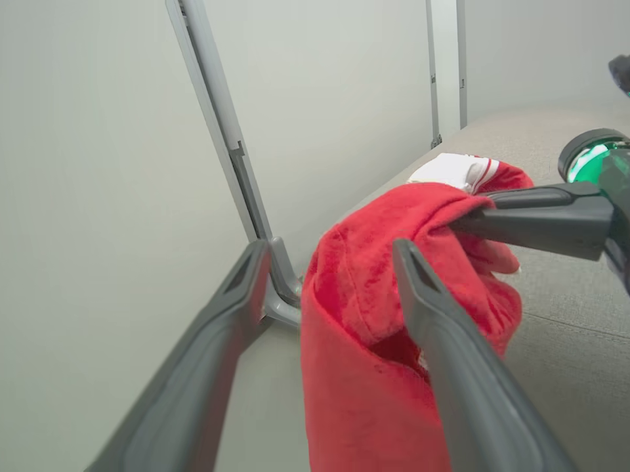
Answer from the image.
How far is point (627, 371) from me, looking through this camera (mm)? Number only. 272
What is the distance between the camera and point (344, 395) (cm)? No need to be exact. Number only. 14
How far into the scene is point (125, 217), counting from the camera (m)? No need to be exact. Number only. 0.59
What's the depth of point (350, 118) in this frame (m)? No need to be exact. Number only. 1.00
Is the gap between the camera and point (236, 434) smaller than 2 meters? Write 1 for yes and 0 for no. 1
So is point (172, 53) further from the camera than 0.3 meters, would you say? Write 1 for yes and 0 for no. 1
